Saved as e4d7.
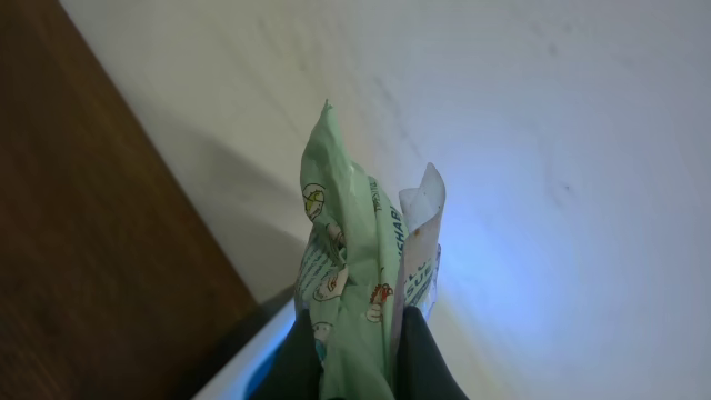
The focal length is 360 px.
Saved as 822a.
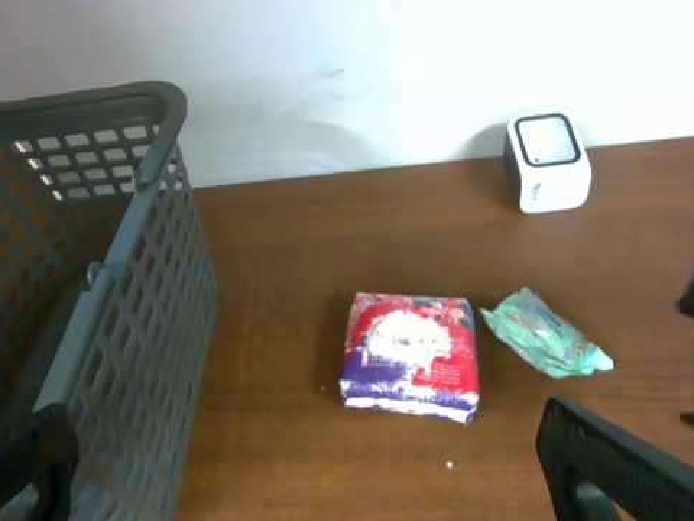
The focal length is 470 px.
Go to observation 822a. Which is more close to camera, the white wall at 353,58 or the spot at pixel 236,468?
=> the spot at pixel 236,468
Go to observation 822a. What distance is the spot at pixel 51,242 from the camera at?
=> 0.574 metres
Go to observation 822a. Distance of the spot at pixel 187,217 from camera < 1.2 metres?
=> yes
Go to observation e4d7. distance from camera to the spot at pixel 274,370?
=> 0.064 metres
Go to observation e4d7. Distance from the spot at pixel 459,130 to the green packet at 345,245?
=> 0.133 metres
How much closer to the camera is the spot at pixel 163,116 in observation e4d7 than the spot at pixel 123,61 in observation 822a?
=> 0.403 metres
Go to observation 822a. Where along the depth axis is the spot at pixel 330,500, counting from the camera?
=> 0.445 metres
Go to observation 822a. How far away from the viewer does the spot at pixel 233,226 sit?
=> 0.725 metres
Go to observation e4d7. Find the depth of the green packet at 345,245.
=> 0.089 metres
